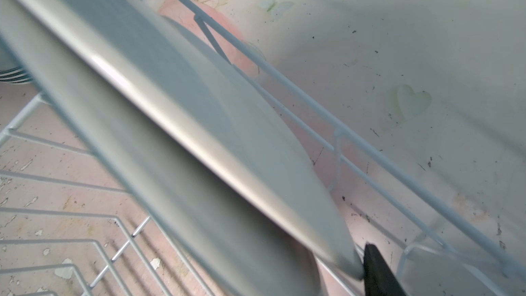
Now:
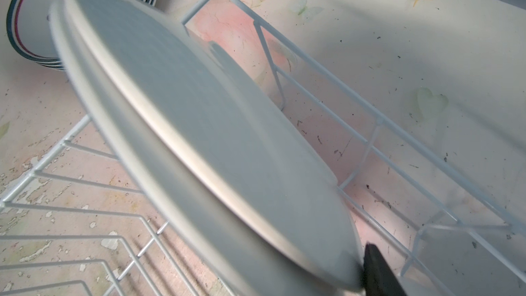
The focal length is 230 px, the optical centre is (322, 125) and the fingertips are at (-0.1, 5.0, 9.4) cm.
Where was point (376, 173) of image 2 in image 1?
[352, 184]
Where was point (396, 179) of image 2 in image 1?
[373, 192]
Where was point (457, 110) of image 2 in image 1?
[442, 108]
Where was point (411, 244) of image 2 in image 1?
[394, 263]
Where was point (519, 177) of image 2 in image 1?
[513, 182]
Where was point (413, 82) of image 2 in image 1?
[392, 79]
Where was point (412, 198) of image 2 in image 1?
[393, 211]
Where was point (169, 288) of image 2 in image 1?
out of view
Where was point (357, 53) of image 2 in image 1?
[331, 50]
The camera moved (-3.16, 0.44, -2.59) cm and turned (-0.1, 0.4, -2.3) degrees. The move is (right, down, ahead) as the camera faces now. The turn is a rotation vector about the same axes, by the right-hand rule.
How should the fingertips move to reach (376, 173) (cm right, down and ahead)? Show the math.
In image 1: (352, 184)
Lens distortion: small
Without the rotation = (352, 184) rotated by (0.1, -0.4, 2.3) degrees = (348, 185)
Shift in x = 348 - 376 = -28 px
Pixels from centre = 348 - 322 = 26 px
Depth = (focal length * move right - pixels from centre * move ahead) / shift = (230 * (-3.16) - 26 * (-2.59)) / (-28) = (-726.8 - (-67.34)) / (-28) = -659.46 / (-28) = 23.6 cm
Right of the camera ~ 5.5 cm
Down from the camera ~ 4.6 cm
From the fingertips = (right, down, depth) - fingertips = (5.5, 4.6, 23.6) - (-0.1, 5.0, 9.4) = (5.6, -0.4, 14.2) cm
Between the fingers? no
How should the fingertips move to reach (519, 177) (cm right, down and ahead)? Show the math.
In image 1: (513, 182)
Lens distortion: small, but non-square pixels can throw off triangulation
Depth by eye ~ 22.6 cm
Right of the camera ~ 19.3 cm
Down from the camera ~ 4.8 cm
From the fingertips = (right, down, depth) - fingertips = (19.3, 4.8, 22.6) - (-0.1, 5.0, 9.4) = (19.4, -0.2, 13.2) cm
Between the fingers? no
